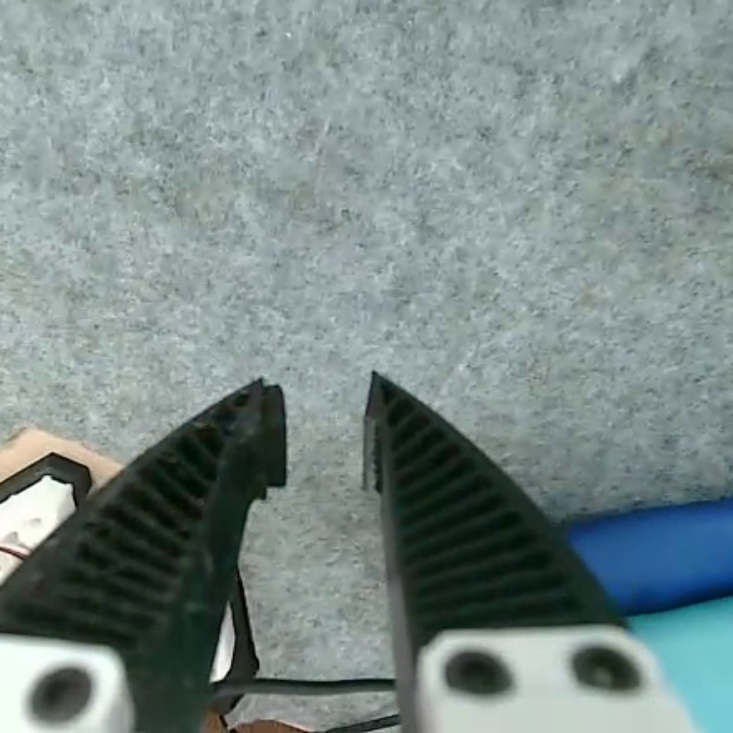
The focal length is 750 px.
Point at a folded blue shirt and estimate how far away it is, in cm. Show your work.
Position in the image: (713, 542)
Edge pixels: (704, 503), (718, 597)
Apparent size = sqrt((718 - 704)^2 + (597 - 503)^2) = 95 px
True size ≈ 3.0 cm
Distance from the camera = focal length * true size / apparent size = 750 * 3.0 / 95 = 23.7 cm
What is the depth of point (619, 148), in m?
0.196
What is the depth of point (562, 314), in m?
0.218
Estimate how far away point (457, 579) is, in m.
0.089
